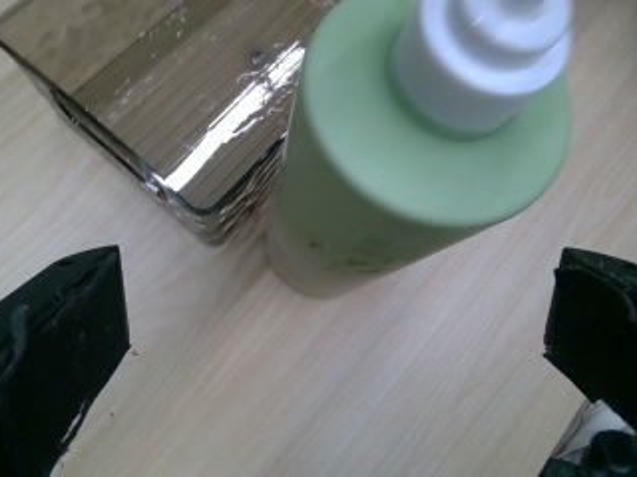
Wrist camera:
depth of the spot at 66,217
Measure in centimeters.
27.0 cm
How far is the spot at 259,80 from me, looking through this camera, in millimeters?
317 mm
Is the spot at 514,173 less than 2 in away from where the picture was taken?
no
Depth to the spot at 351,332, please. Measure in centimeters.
28.2 cm
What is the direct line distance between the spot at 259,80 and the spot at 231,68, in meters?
0.022 m
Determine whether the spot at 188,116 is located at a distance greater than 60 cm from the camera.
no
